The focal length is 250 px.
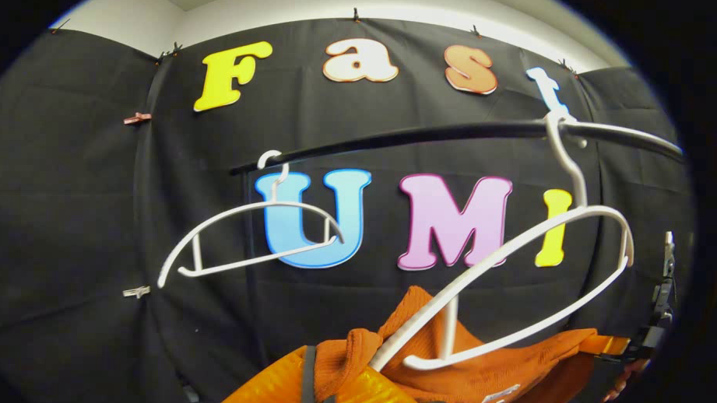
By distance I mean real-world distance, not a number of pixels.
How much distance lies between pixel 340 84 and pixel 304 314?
821 millimetres

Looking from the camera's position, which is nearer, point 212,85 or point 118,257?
point 118,257

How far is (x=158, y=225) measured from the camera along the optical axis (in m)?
0.641

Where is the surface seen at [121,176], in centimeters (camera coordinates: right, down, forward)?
(-78.9, -13.6, 55.8)

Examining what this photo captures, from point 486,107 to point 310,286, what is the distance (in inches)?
34.12

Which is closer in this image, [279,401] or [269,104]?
[279,401]

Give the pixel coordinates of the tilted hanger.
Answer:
[522, 274]

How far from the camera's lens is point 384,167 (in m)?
0.695

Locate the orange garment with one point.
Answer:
(507,383)

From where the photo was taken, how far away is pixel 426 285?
67.2 centimetres

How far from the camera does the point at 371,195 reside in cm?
68.8

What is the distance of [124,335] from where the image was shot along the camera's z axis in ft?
1.389

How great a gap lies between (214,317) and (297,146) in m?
0.697

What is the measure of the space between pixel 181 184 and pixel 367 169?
1.950 feet

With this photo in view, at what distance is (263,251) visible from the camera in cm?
67.4

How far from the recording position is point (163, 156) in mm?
660

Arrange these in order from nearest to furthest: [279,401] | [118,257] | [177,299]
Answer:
1. [279,401]
2. [118,257]
3. [177,299]

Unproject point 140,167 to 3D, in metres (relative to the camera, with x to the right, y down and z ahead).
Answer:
(-0.754, -0.174, 0.625)

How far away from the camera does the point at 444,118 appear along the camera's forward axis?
0.717 metres
